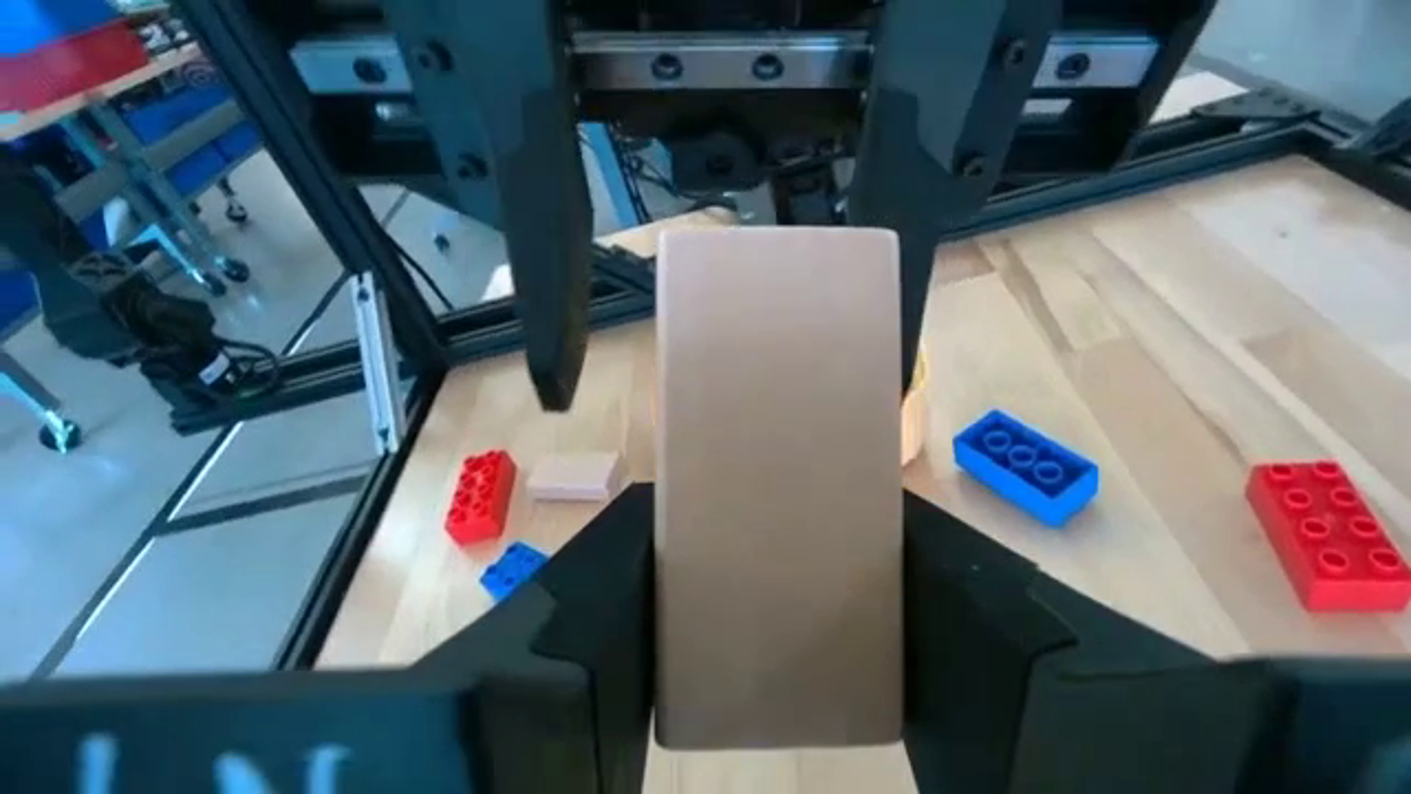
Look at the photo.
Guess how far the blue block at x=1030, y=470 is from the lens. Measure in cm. 35.4 centimeters from the camera.
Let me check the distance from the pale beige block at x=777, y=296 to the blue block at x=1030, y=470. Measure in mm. The distance is about 317 millimeters.
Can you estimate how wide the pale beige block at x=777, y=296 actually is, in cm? About 2.8 centimeters across.
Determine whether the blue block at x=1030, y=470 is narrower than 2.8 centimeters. no
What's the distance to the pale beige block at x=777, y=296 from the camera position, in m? About 0.083 meters.
